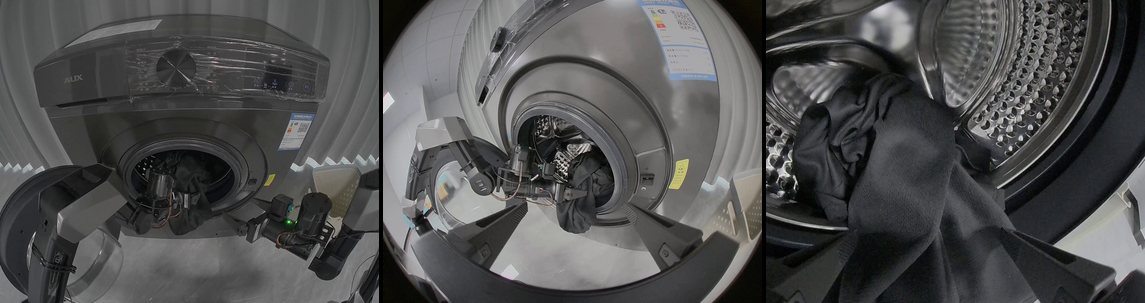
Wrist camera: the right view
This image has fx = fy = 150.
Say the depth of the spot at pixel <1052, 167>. 13.9 centimeters
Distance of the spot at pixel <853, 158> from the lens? 10.6 centimeters
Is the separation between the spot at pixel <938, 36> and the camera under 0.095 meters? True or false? False
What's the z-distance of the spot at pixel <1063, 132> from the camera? 13.5 centimeters
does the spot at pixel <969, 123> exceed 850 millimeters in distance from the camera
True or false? False
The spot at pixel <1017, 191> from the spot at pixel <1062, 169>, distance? 4.9 centimeters
